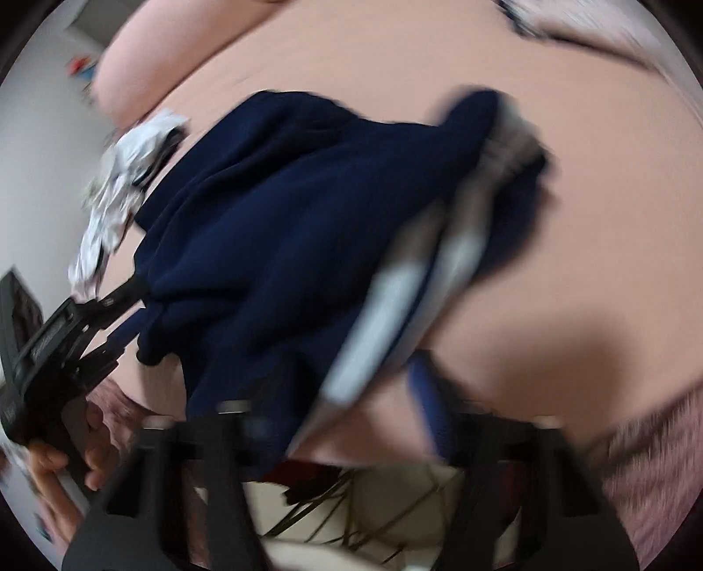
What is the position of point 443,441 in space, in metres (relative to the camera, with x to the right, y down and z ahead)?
(0.028, 0.044, 0.070)

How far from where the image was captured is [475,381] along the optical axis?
11.5cm

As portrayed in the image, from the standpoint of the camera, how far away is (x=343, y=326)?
124mm

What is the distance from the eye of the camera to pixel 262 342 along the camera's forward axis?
12.9cm

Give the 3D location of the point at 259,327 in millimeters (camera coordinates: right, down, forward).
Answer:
(-42, 17, 126)

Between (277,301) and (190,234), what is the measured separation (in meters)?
0.087

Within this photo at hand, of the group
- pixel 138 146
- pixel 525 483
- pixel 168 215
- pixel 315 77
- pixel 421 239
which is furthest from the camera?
pixel 138 146

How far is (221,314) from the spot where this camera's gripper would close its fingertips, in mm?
77

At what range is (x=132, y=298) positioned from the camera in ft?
0.382

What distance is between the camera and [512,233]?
0.117 m

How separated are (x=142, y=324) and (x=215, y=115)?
29.6cm

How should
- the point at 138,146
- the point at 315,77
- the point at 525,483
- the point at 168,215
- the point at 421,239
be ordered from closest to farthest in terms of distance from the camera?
the point at 525,483
the point at 421,239
the point at 168,215
the point at 315,77
the point at 138,146

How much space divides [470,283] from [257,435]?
113 mm

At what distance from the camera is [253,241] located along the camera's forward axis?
13.4cm

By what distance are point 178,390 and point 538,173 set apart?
0.293 meters

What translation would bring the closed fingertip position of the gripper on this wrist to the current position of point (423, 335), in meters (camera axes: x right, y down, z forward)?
(0.036, -0.015, 0.000)

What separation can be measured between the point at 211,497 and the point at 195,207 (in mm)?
165

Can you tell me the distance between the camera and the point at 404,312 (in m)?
0.117

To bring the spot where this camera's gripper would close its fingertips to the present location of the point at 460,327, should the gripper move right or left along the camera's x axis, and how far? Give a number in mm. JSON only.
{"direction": "right", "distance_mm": 53}

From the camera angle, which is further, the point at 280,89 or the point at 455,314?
the point at 280,89

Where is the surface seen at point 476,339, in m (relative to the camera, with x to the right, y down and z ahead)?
(0.061, 0.023, 0.120)

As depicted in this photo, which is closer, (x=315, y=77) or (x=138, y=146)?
(x=315, y=77)

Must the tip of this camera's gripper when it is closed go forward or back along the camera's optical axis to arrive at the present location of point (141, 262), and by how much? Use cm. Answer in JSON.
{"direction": "forward", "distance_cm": 4.5}

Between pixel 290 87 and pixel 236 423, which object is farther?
pixel 290 87

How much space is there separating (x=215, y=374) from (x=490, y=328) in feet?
0.473

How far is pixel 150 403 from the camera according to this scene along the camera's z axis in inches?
7.88

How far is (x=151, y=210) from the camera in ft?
0.615
